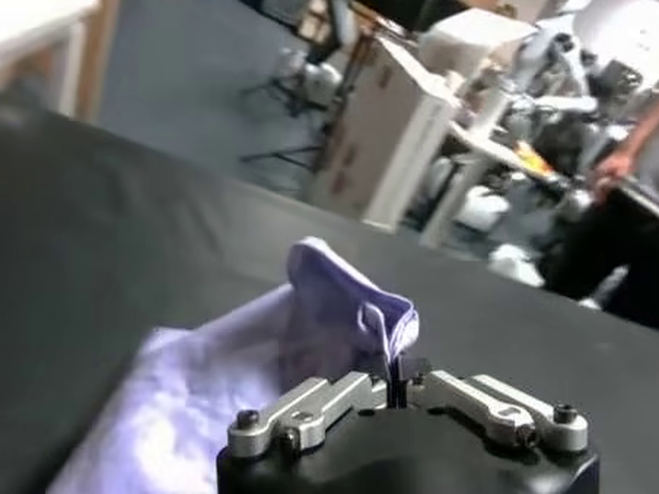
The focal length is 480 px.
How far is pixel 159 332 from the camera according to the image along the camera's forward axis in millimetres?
364

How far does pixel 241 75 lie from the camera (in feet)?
11.784

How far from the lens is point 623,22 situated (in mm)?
6031

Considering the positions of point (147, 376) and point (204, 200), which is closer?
point (147, 376)

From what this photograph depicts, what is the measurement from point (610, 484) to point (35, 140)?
67.7 cm

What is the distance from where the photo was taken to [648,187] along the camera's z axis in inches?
47.56

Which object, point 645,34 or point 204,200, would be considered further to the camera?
point 645,34

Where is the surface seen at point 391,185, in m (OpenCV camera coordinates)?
(0.184, -0.180, 1.402)

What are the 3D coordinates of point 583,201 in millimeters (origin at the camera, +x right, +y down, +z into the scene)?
(893, -159, 1602)

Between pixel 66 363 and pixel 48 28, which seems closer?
pixel 66 363

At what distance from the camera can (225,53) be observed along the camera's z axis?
152.28 inches

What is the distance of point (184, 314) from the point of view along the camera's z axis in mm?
411

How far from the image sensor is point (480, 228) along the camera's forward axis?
3.029m

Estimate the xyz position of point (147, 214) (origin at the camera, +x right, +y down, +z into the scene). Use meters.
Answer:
(-0.180, -0.032, 0.496)

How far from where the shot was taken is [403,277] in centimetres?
60.2

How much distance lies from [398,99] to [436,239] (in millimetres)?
545

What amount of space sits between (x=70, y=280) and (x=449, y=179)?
230.1cm

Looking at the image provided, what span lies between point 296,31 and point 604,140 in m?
4.587

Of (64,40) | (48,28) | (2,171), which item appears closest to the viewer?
(2,171)

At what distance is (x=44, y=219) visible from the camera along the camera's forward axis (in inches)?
17.01

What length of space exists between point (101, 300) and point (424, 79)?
1.232m

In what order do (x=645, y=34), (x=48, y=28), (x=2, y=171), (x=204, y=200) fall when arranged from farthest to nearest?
1. (x=645, y=34)
2. (x=48, y=28)
3. (x=204, y=200)
4. (x=2, y=171)

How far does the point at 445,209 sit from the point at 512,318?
3.576 ft
